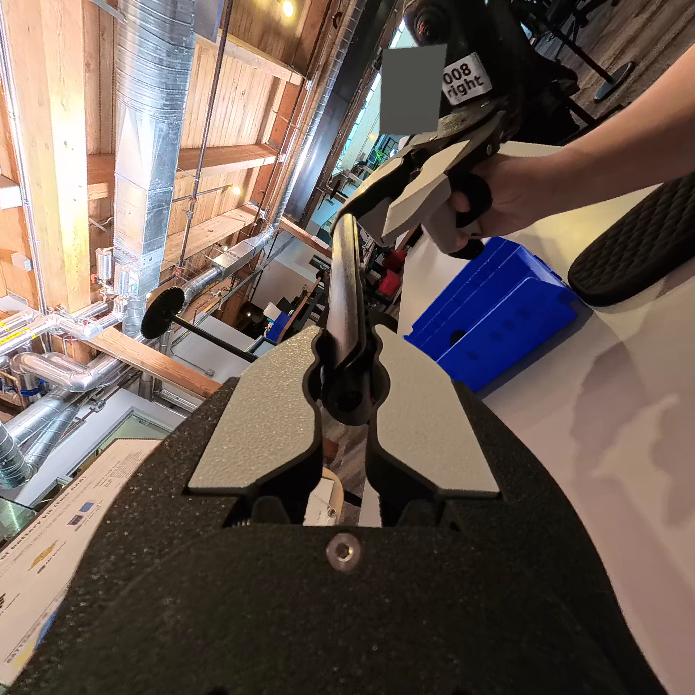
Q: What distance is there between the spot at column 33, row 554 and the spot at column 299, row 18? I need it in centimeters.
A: about 650 cm
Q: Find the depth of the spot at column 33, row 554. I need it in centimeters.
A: about 39 cm
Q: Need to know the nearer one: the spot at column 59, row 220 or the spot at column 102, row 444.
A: the spot at column 59, row 220
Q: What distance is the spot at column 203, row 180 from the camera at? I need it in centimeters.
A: about 436 cm
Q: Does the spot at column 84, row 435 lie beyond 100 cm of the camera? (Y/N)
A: Y
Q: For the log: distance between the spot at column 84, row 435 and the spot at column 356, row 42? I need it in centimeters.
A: about 678 cm
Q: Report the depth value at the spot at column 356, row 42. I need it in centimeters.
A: about 466 cm
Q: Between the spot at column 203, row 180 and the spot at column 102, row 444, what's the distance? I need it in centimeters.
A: about 383 cm
